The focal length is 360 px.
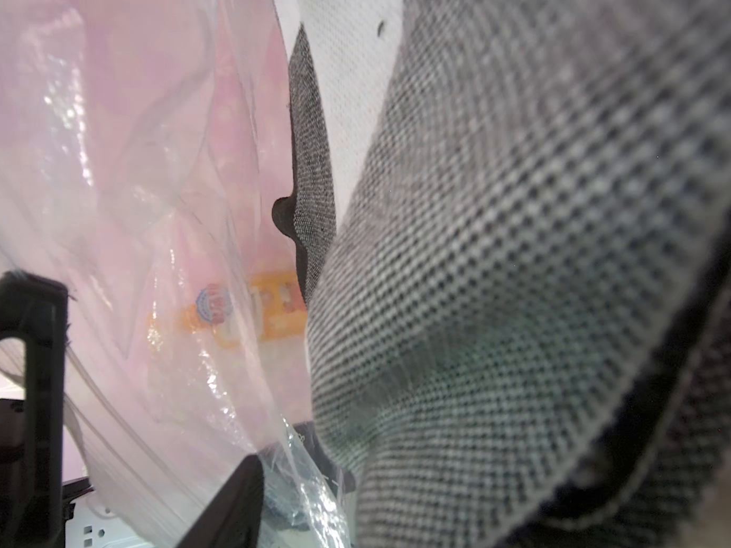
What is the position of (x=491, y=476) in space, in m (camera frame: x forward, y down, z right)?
(0.064, 0.033, 0.022)

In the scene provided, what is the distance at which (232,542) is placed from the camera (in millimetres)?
75

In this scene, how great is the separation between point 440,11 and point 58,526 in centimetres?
17.9

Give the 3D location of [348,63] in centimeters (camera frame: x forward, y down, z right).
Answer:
(10.3, -5.7, -0.5)

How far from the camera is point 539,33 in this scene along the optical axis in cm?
5.0

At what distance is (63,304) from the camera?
0.110m

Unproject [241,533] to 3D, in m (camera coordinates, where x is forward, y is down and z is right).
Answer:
(0.081, 0.056, -0.029)

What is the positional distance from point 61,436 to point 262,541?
0.171 metres

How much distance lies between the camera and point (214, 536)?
66 millimetres

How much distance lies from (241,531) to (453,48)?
0.102m

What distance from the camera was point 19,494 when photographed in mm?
111

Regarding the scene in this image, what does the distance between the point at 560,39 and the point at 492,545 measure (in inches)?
2.88

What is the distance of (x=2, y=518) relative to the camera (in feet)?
0.352

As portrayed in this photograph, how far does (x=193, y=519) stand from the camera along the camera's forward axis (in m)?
0.247

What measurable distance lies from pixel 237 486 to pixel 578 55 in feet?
0.317

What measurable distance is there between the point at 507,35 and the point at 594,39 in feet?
0.036

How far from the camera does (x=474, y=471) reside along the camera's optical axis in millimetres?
66

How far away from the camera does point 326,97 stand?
11.6 centimetres
